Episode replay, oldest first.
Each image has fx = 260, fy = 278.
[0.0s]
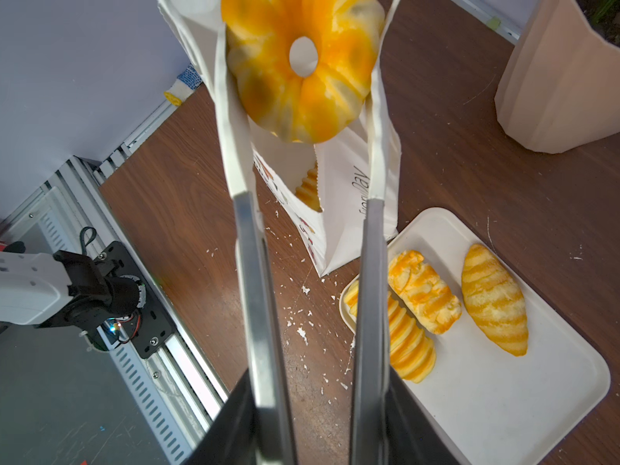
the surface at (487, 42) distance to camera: 0.472 m
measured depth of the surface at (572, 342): 0.352 m
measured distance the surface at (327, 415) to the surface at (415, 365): 0.144 m
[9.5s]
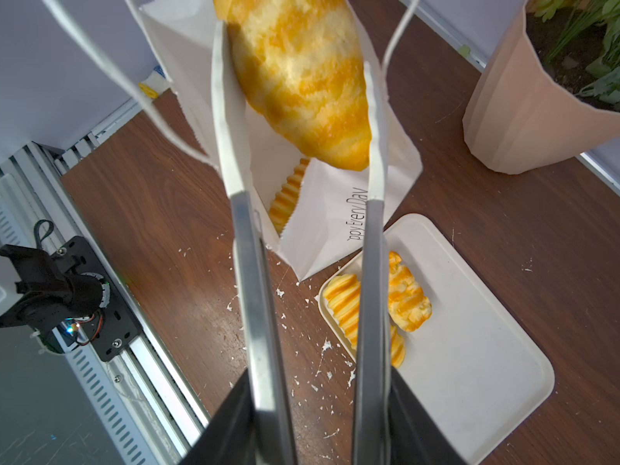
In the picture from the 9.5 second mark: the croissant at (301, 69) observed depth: 0.112 m
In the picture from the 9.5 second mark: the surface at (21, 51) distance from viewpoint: 0.398 m
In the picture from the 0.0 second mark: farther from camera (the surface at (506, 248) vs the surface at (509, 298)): the surface at (506, 248)
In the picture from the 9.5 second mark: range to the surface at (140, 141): 0.510 m
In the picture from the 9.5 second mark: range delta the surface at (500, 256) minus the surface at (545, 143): 0.082 m
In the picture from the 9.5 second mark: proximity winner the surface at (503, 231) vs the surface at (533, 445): the surface at (533, 445)
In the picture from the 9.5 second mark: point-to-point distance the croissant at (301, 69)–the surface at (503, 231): 0.464 m
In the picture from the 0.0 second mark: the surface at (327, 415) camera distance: 0.377 m
